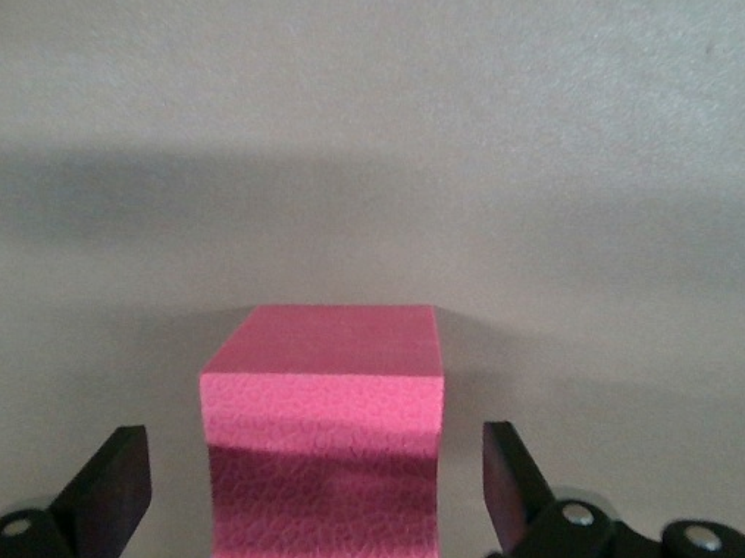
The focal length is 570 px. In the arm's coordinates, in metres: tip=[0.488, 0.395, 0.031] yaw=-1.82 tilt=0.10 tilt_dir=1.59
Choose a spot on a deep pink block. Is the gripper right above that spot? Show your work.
Deep pink block: at (324, 395)
Spot straight below the gripper: (317, 432)
Gap right in the image ≈ 0.006 m
Gap up in the image ≈ 0.022 m
Image right, in the arm's axes = (cos(yaw), sin(yaw)) = (cos(-1.82), sin(-1.82)) = (-0.247, -0.969)
Image up, in the arm's axes = (-sin(yaw), cos(yaw)) = (0.969, -0.247)
Move = gap right · image right + gap up · image up = 0.006 · (-0.247, -0.969) + 0.022 · (0.969, -0.247) = (0.020, -0.011) m
New position = tip + move = (0.488, 0.395) + (0.020, -0.011) = (0.508, 0.384) m
Length of the move = √(0.020² + (-0.011)²) = 0.023 m
Lined up (within 0.02 m)? 0.023 ≥ 0.02, so no
